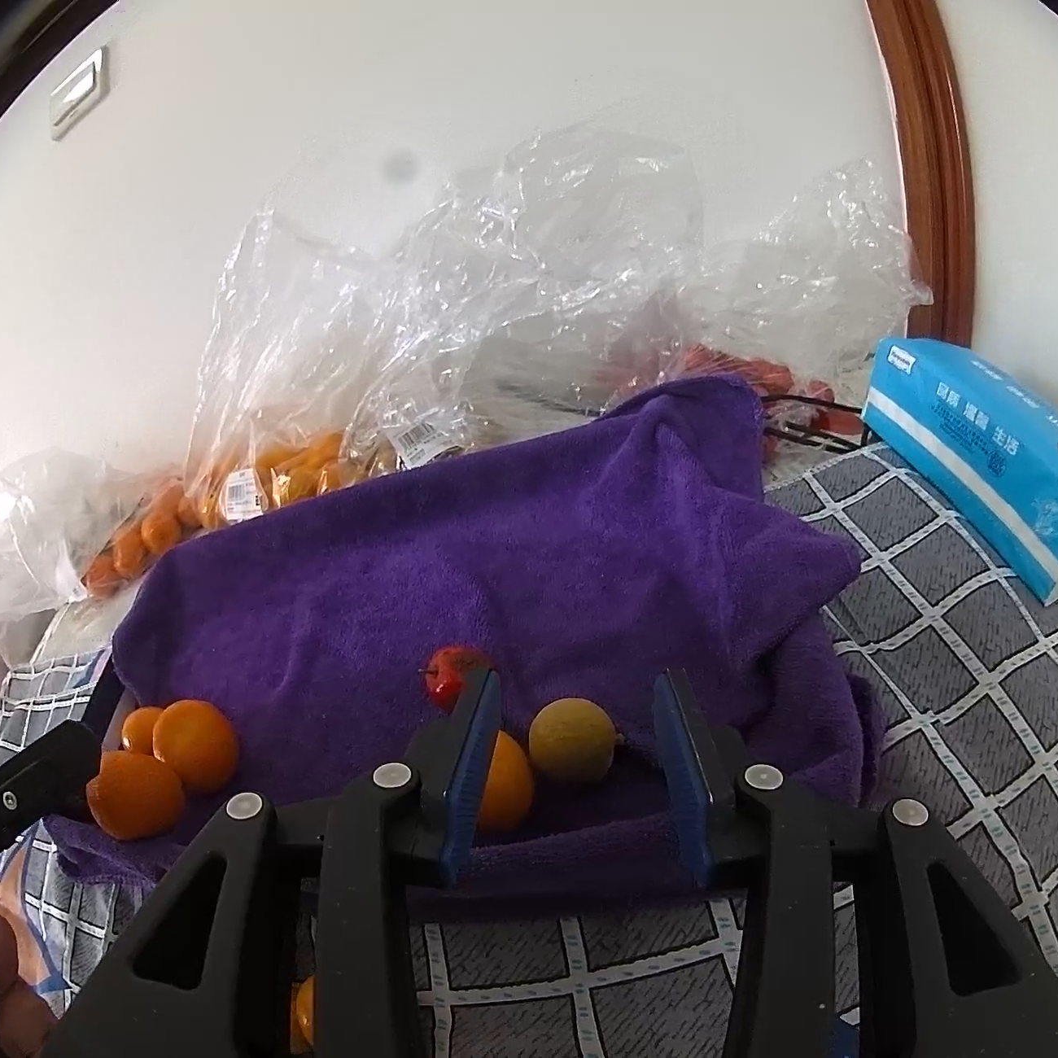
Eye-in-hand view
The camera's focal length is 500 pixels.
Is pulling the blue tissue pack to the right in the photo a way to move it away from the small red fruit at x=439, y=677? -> yes
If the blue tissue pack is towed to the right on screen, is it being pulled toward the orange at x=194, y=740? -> no
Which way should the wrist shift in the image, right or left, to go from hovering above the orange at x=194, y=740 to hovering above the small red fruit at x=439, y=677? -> right
